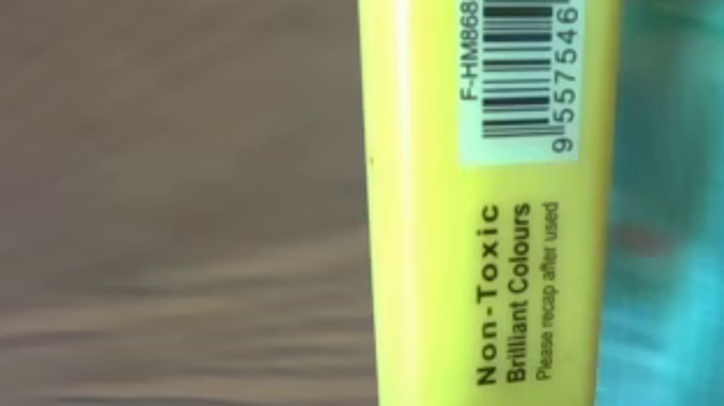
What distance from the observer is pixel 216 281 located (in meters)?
0.210

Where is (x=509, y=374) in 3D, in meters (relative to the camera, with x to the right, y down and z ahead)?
(0.015, 0.018, 0.075)

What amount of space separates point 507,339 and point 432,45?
30mm

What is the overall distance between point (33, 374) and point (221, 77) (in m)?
0.127

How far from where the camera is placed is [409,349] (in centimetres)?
7.6

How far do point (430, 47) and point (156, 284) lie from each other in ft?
0.560

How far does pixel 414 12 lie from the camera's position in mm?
67

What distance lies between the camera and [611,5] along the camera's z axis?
0.225ft

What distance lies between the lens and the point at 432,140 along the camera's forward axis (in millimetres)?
70

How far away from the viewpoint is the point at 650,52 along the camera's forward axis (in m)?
0.140

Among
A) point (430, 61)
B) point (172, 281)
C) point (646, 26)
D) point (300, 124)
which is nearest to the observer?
point (430, 61)

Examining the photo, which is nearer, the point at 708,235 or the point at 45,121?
the point at 708,235

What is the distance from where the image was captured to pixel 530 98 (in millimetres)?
69

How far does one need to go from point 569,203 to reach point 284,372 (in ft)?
0.478

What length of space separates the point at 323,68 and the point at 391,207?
11.1 centimetres

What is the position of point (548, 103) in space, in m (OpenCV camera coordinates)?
(0.018, -0.009, 0.070)

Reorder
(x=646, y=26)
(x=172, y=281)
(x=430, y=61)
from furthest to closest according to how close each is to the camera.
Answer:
(x=172, y=281) > (x=646, y=26) > (x=430, y=61)

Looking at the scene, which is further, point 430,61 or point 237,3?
point 237,3

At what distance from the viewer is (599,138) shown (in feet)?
0.234

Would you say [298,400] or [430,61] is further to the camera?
[298,400]

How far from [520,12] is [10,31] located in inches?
7.97

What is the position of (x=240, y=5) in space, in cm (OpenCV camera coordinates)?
(-2.8, -4.7, 18.9)

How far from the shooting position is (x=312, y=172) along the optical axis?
0.187 meters
